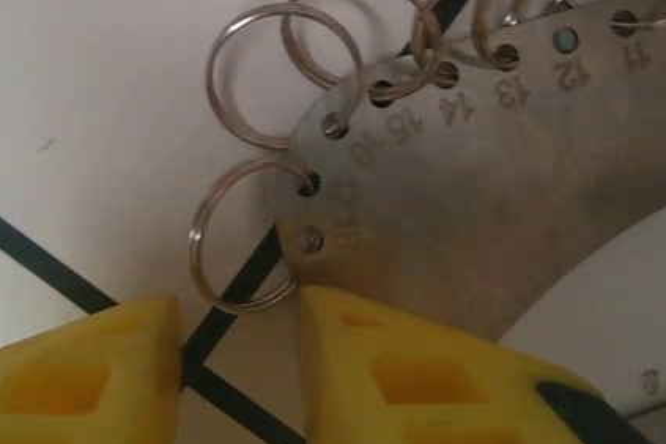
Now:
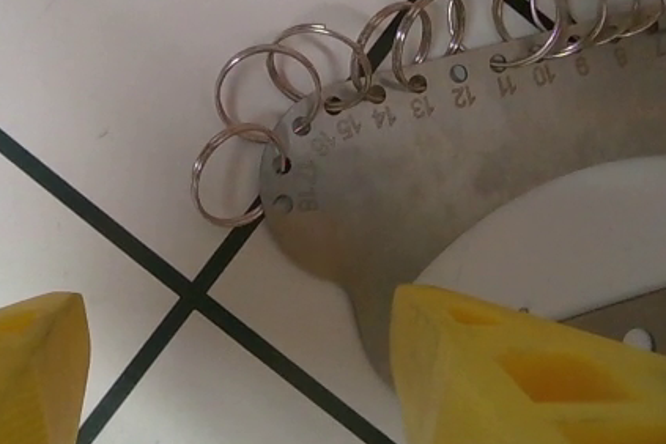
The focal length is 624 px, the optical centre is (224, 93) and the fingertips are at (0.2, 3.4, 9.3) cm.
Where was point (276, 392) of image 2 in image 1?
out of view
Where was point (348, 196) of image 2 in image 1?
[406, 223]
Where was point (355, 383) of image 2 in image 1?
out of view
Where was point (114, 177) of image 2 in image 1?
[66, 206]
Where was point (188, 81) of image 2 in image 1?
[166, 61]
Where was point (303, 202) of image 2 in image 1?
[339, 235]
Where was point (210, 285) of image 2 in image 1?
[207, 355]
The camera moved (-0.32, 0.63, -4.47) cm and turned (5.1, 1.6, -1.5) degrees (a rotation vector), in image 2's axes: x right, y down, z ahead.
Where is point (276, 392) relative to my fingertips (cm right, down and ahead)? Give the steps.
In image 1: out of view, so can't triangulate
Depth: about 13.3 cm
Right of the camera = (x - centre x) * depth / focal length = (276 - 224) * 13.3 / 624 = 1.1 cm
Down from the camera = (y - centre y) * depth / focal length = (392 - 93) * 13.3 / 624 = 6.4 cm
From the fingertips = (right, down, depth) - fingertips = (1.1, 6.4, 13.3) - (0.2, 3.4, 9.3) = (0.9, 3.0, 4.0) cm
Would closing now pinch that exact spot? no
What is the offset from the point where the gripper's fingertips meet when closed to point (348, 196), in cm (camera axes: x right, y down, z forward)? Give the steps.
In image 1: (406, 223)
Lens distortion: small
Without the rotation = (406, 223) rotated by (-5.1, -1.6, 1.5) degrees = (387, 286)
Disparity in y = 286 - 196 = 90 px
Pixels from centre = 286 - 93 = 193 px
Depth = (focal length * move down - pixels from centre * move ahead) / disparity = (624 * 0.63 - 193 * (-4.47)) / 90 = (393.12 - (-862.71)) / 90 = 1255.83 / 90 = 14.0 cm
Right of the camera = (x - centre x) * depth / focal length = (348 - 224) * 14.0 / 624 = 2.8 cm
Down from the camera = (y - centre y) * depth / focal length = (196 - 93) * 14.0 / 624 = 2.3 cm
From the fingertips = (right, down, depth) - fingertips = (2.8, 2.3, 14.0) - (0.2, 3.4, 9.3) = (2.6, -1.1, 4.7) cm
Would closing now pinch that exact spot? no
